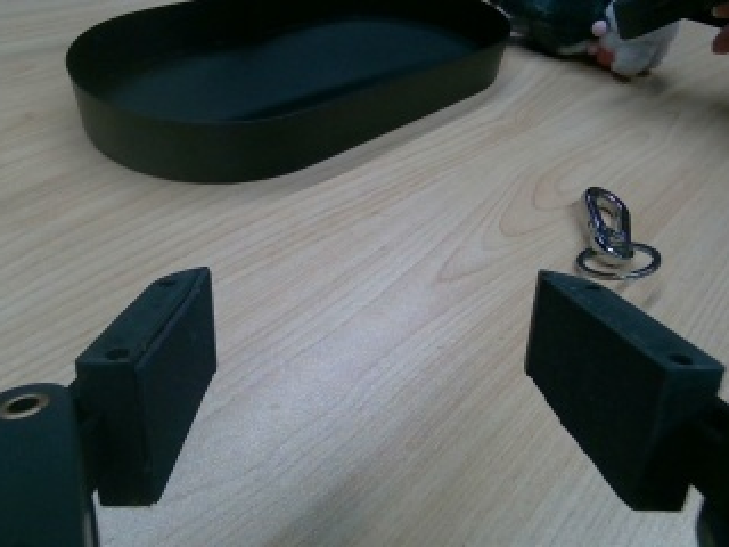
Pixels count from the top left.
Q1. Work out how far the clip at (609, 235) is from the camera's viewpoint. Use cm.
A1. 22 cm

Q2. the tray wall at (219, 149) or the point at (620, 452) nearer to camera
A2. the point at (620, 452)

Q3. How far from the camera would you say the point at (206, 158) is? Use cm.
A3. 22 cm

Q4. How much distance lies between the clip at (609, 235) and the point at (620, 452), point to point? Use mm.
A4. 165 mm

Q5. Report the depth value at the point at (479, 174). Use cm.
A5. 26 cm

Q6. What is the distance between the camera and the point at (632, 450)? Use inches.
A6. 3 in

